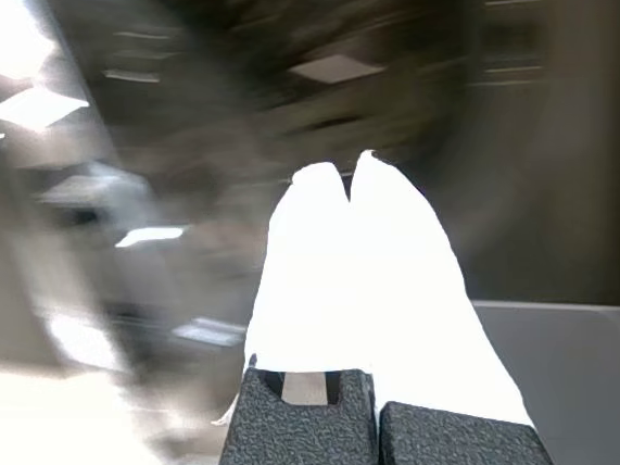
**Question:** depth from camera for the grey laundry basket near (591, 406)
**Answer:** about 31.5in

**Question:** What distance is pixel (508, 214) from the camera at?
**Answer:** about 26.1in

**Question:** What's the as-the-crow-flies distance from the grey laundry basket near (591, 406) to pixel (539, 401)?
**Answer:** about 2.3in

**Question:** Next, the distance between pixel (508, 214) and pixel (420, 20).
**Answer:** about 8.1in

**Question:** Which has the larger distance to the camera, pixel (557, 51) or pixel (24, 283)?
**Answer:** pixel (24, 283)

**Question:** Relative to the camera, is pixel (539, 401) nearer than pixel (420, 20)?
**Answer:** no

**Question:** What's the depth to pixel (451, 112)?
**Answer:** about 24.0in

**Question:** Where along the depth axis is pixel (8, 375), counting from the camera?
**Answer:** about 47.7in

